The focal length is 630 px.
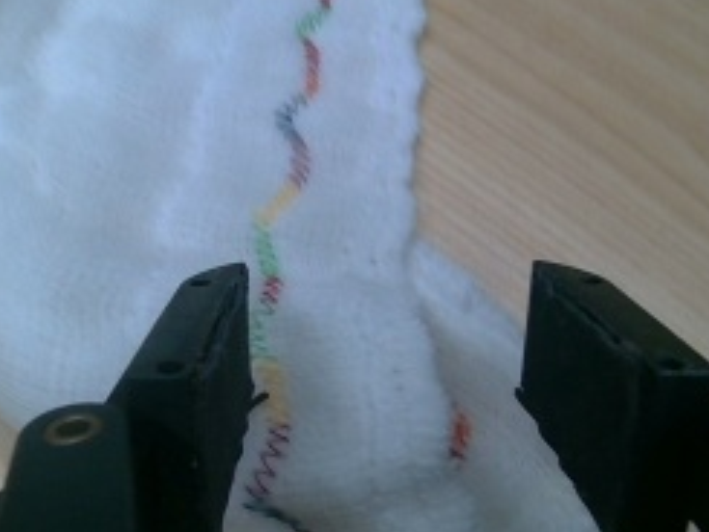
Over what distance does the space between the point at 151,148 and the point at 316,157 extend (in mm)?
38

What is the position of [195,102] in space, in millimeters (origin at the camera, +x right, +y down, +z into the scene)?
(-40, -41, 156)

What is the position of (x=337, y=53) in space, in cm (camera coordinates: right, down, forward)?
(-0.5, -5.7, 16.7)

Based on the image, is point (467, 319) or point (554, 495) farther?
point (467, 319)

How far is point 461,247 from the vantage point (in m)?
0.149

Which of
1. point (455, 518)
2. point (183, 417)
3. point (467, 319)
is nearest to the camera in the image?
point (183, 417)

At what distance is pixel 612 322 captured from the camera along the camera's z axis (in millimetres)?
79

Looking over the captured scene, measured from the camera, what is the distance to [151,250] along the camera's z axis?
0.411ft

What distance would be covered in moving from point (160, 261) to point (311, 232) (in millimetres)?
31

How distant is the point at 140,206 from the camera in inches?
5.24

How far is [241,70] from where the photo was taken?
162 millimetres

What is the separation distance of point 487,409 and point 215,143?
86 mm

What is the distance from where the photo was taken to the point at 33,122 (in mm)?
141

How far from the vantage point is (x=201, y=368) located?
0.228 feet

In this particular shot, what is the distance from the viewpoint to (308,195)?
5.51 inches

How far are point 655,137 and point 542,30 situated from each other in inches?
1.72

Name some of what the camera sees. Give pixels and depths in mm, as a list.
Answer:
- white cloth [82, 180]: 133 mm
